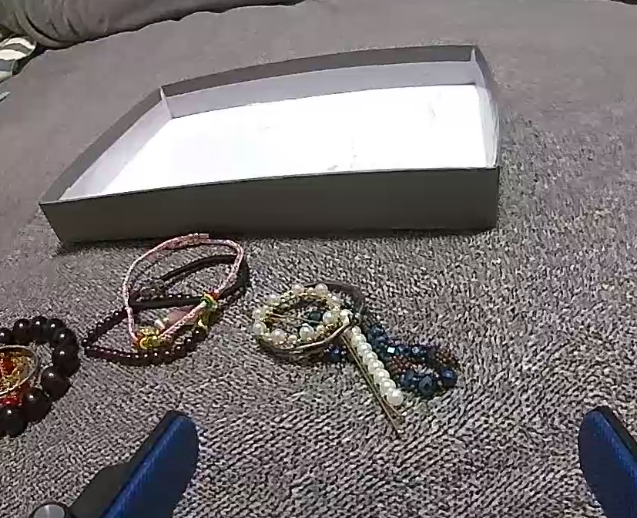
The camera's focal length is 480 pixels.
- Distance of the point at column 482, row 392 from the lens? A rough figure will do.
- Around 6 inches.
- Which sits closer to the camera, the point at column 165, row 206 or the point at column 165, row 371, in this frame?
- It looks like the point at column 165, row 371 is nearer.
- Depth reading at the point at column 612, row 238? A rough figure will do.
- Its depth is about 8 inches.
- Can you tell if the point at column 484, row 302 is more than 4.7 inches away from the camera? (Y/N)
- Y
